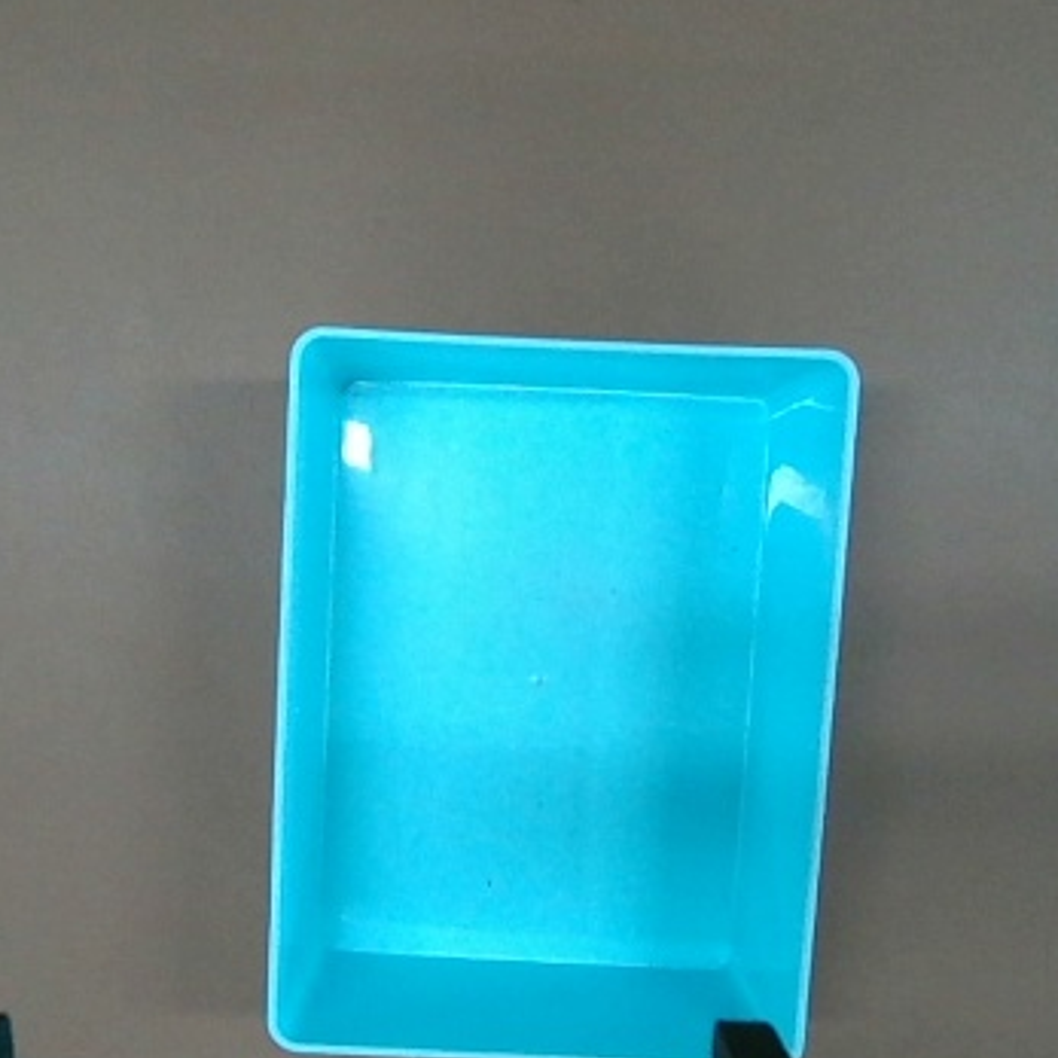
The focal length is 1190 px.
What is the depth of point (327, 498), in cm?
58.9
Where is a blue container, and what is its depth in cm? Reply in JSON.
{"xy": [565, 553], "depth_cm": 60.9}
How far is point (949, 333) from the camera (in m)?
0.60
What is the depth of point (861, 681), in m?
0.61
